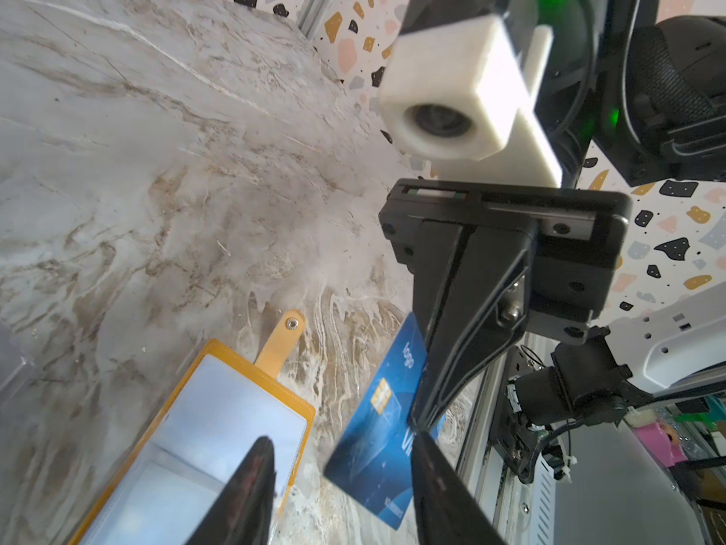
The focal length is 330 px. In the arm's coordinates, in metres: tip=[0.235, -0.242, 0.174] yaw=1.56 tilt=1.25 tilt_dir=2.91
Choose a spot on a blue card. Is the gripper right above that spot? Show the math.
Blue card: pixel (379, 417)
Spot straight below the gripper: (192, 520)
Offset right in the image ≈ 0.024 m
Offset up in the image ≈ 0.017 m
Image right, in the arm's axes = (cos(yaw), sin(yaw)) = (cos(1.56), sin(1.56)) = (0.011, 1.000)
Image up, in the arm's axes = (-sin(yaw), cos(yaw)) = (-1.000, 0.011)
Move = offset right * image right + offset up * image up = 0.024 * (0.011, 1.000) + 0.017 * (-1.000, 0.011) = (-0.017, 0.024) m
New position = tip + move = (0.235, -0.242) + (-0.017, 0.024) = (0.218, -0.218) m
Distance to move = sqrt((-0.017)^2 + 0.024^2) = 0.029 m
Lined up (within 0.02 m)? 0.029 >= 0.02, so no
